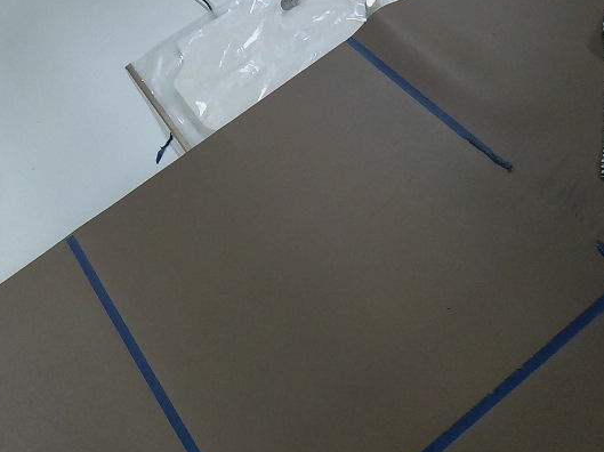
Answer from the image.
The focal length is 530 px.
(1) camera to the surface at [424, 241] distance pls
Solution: About 52.0 centimetres.
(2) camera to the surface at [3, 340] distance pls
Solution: About 54.3 centimetres.
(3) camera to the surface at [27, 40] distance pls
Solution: About 89.5 centimetres.
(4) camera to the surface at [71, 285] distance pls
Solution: About 55.9 centimetres.
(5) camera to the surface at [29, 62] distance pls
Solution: About 87.0 centimetres.
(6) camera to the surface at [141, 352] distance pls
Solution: About 51.6 centimetres.
